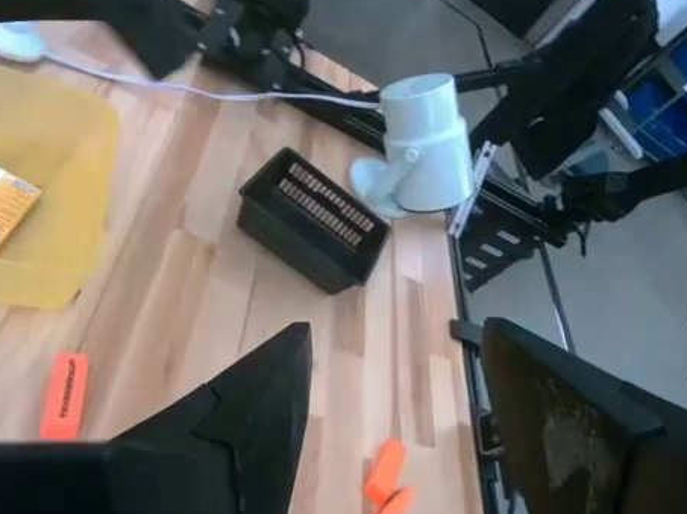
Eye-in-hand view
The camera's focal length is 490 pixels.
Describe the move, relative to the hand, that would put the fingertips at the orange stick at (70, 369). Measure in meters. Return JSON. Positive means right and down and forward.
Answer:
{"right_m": -0.216, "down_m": 0.140, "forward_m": 0.202}
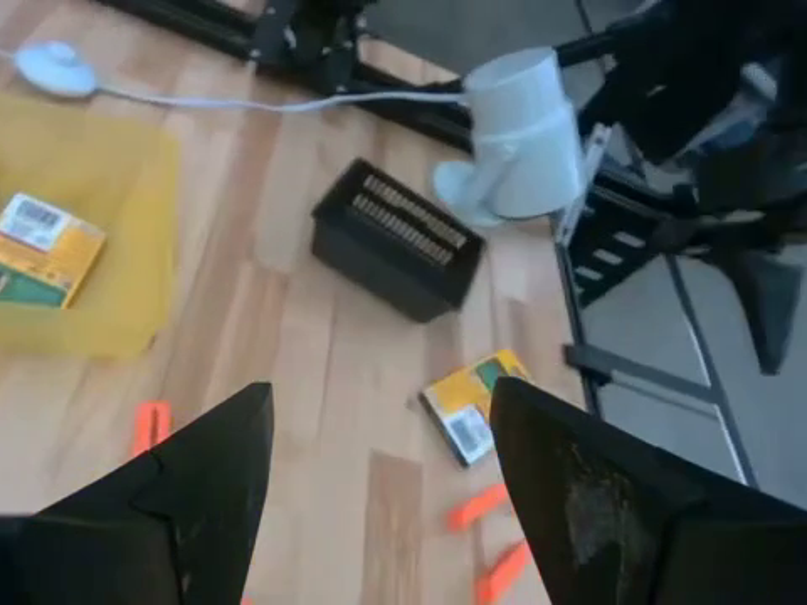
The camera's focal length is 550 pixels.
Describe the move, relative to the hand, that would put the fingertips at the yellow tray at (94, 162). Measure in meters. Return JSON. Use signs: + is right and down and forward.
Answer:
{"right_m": -0.220, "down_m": -0.015, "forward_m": 0.378}
